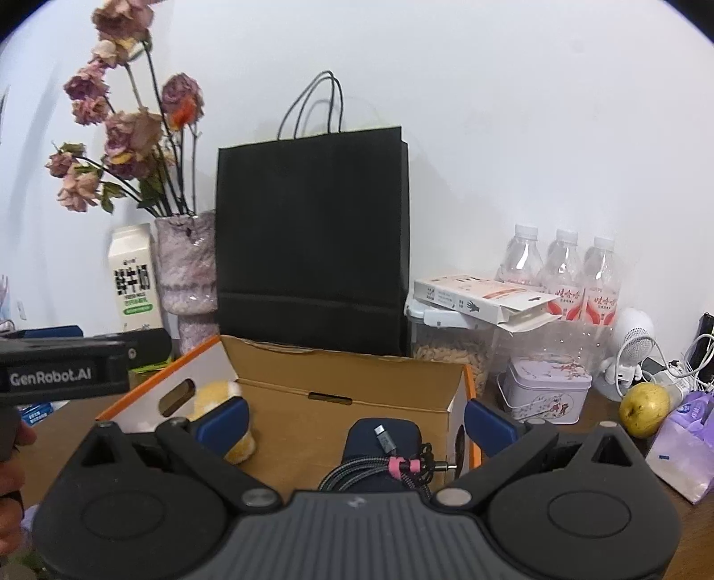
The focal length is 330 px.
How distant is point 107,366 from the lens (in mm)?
108

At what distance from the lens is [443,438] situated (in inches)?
13.51

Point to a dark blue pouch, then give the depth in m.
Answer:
(360, 440), 0.305 m

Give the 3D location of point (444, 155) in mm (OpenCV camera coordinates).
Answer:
(120, -230, 407)

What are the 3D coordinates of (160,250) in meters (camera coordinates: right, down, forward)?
(-0.290, -0.105, 0.419)

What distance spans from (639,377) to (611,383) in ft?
0.18

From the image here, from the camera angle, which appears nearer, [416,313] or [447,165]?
[416,313]

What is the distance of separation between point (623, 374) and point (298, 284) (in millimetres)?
489

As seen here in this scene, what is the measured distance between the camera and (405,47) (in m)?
0.36

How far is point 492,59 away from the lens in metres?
0.33

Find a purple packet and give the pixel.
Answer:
(687, 437)

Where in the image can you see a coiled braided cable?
(379, 469)

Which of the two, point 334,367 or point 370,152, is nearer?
point 370,152

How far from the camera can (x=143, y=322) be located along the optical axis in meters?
0.44

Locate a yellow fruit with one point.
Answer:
[645,411]

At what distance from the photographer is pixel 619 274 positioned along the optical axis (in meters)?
0.37

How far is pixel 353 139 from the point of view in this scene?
32.4 centimetres

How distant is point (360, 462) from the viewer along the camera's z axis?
253 mm

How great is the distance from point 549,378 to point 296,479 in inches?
11.70

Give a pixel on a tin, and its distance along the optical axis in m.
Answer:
(547, 393), 0.337 m

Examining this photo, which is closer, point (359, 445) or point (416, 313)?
point (359, 445)

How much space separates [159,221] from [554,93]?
0.60 meters
